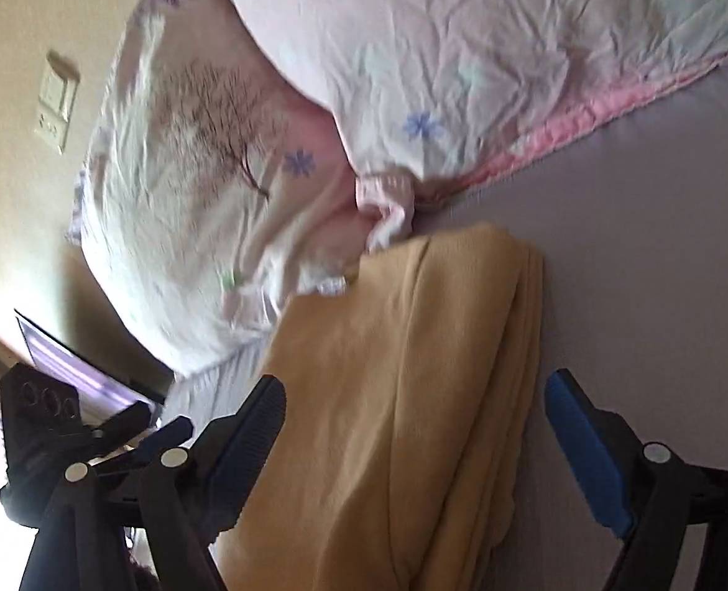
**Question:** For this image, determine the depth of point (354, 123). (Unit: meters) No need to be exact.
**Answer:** around 0.23 m

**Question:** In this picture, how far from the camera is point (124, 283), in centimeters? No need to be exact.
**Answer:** around 42 cm

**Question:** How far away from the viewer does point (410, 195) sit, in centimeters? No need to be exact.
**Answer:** around 27 cm

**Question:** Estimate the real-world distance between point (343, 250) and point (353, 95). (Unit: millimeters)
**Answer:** around 135 mm

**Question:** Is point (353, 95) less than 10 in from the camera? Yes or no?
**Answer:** yes

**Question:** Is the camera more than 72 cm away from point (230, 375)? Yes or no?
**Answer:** no

